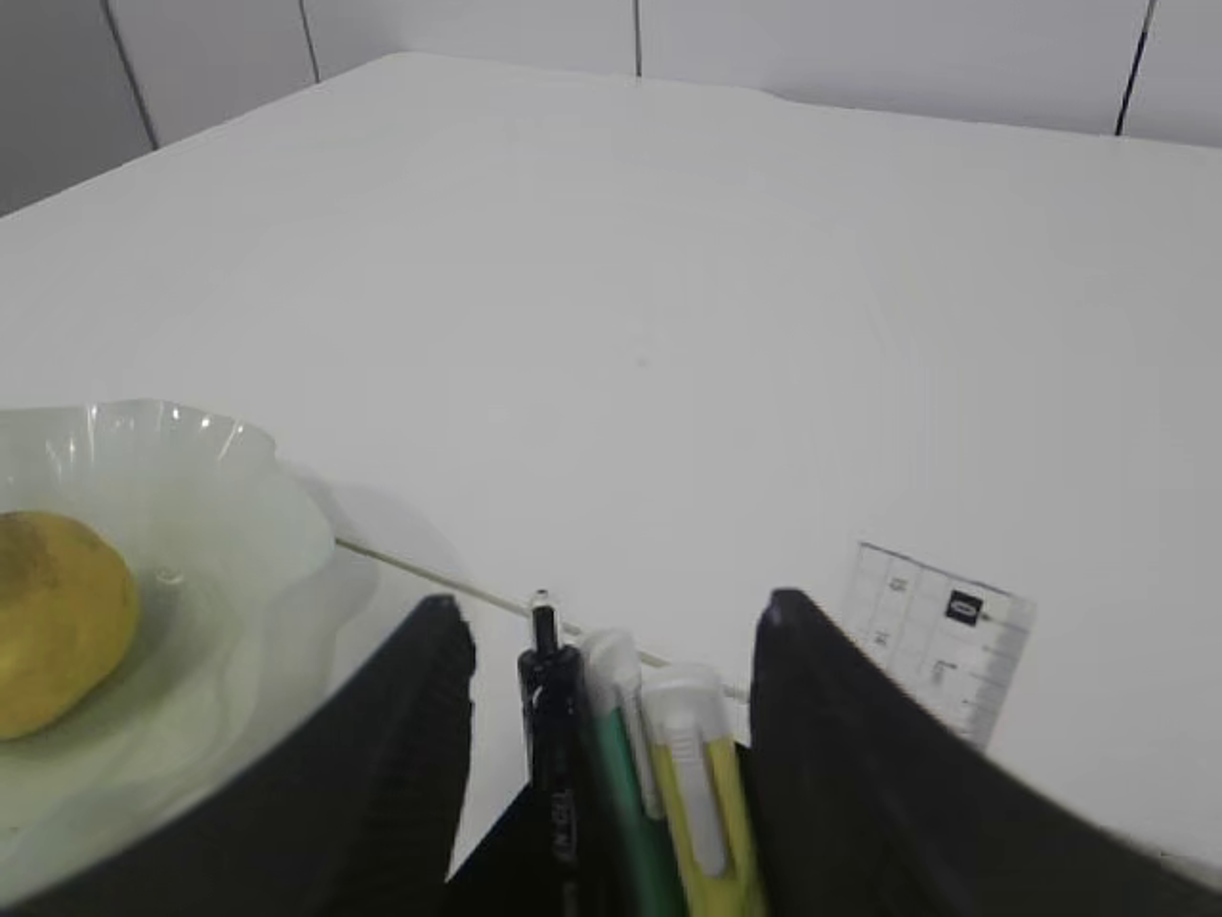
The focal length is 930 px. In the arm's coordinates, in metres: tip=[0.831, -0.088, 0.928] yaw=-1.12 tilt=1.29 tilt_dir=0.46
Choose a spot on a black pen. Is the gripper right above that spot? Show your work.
Black pen: pixel (554, 725)
Where the gripper would land: (615, 886)
Offset right in the image ≈ -0.010 m
Offset up in the image ≈ 0.016 m
Image right, in the arm's axes = (cos(yaw), sin(yaw)) = (cos(-1.12), sin(-1.12)) = (0.436, -0.900)
Image up, in the arm's axes = (-sin(yaw), cos(yaw)) = (0.900, 0.436)
Move = offset right · image right + offset up · image up = -0.010 · (0.436, -0.900) + 0.016 · (0.900, 0.436) = (0.010, 0.016) m
New position = tip + move = (0.831, -0.088) + (0.010, 0.016) = (0.841, -0.072) m
Distance to move = √(0.010² + 0.016²) = 0.019 m
Lined up (within 0.02 m)? 0.019 < 0.02, so yes
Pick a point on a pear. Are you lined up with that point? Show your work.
Pear: pixel (60, 619)
Where the gripper would land: (615, 886)
Offset right in the image ≈ -0.171 m
Offset up in the image ≈ 0.114 m
Image right, in the arm's axes = (cos(yaw), sin(yaw)) = (cos(-1.12), sin(-1.12)) = (0.436, -0.900)
Image up, in the arm's axes = (-sin(yaw), cos(yaw)) = (0.900, 0.436)
Move = offset right · image right + offset up · image up = -0.171 · (0.436, -0.900) + 0.114 · (0.900, 0.436) = (0.028, 0.204) m
New position = tip + move = (0.831, -0.088) + (0.028, 0.204) = (0.859, 0.116) m
Distance to move = √(0.028² + 0.204²) = 0.206 m
Lined up (within 0.02 m)? 0.206 ≥ 0.02, so no
